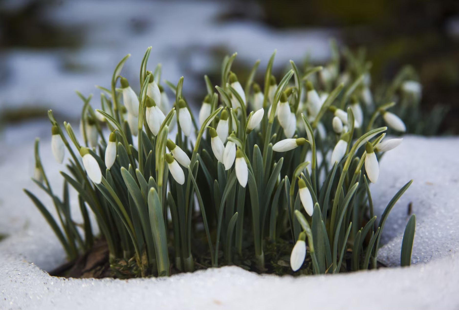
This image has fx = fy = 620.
Please determine how far apart the white snowdrop petal at (298, 255) and the drooping white flower at (371, 163) are. Give it in millimeters.
71 millimetres
How far apart, point to point, are the clump of snowdrops at (228, 171) and the spot at (440, 168) in millimeters?
205 millimetres
I'd like the distance from the camera to the clump of snowdrops at (228, 171). Give it in millimeters.
384 millimetres
